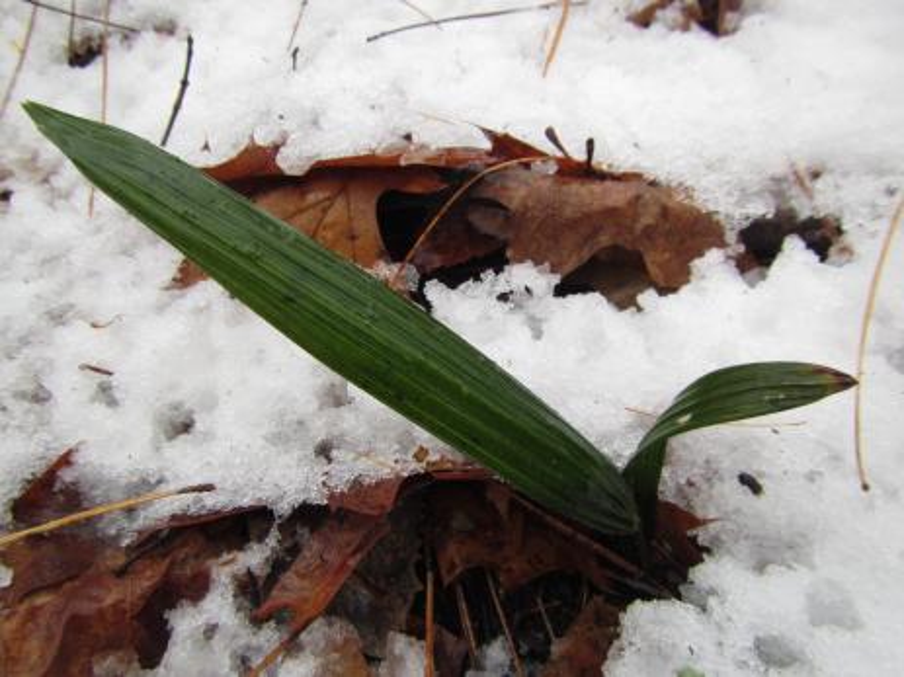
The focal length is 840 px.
the green plant seen at (x=407, y=338)/the point at (x=41, y=231) closer to camera = the green plant seen at (x=407, y=338)
the dried brown leaf seen at (x=594, y=223) depth = 259 mm
lens-to-small stick seen at (x=450, y=205) distance = 266 mm
est. distance the point at (x=286, y=84) to the small stick seen at (x=450, y=205) = 86 mm
nearest pick (the point at (x=819, y=8), the point at (x=358, y=340)) = the point at (x=358, y=340)
